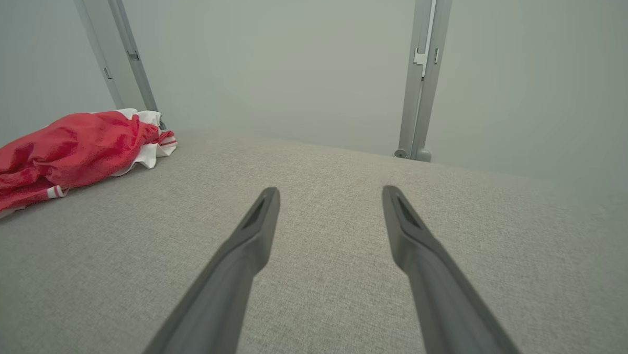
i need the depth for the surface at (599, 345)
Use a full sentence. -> Relative to the camera, the surface at (599, 345) sits at a depth of 165 millimetres.
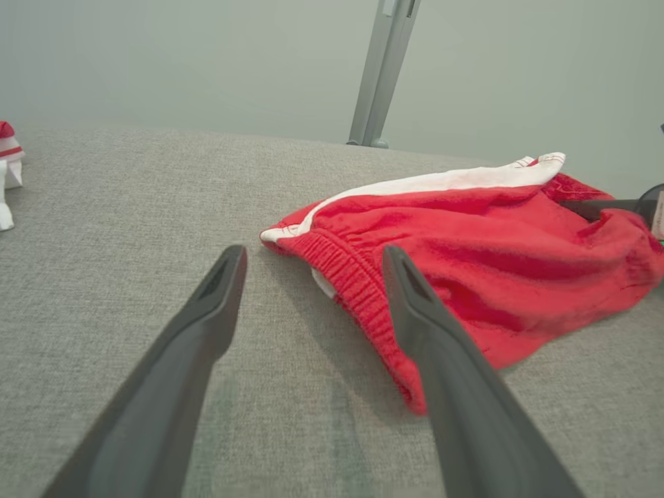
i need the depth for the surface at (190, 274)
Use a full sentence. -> Relative to the camera, the surface at (190, 274) sits at a depth of 167 millimetres.
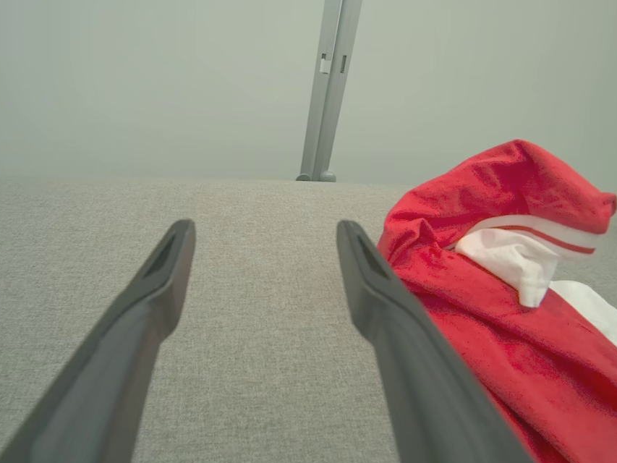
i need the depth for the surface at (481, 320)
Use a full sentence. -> Relative to the camera, the surface at (481, 320) sits at a depth of 245 millimetres.
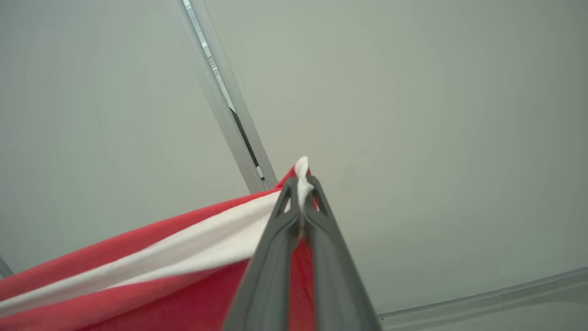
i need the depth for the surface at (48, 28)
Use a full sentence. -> Relative to the camera, the surface at (48, 28) sits at a depth of 520 millimetres.
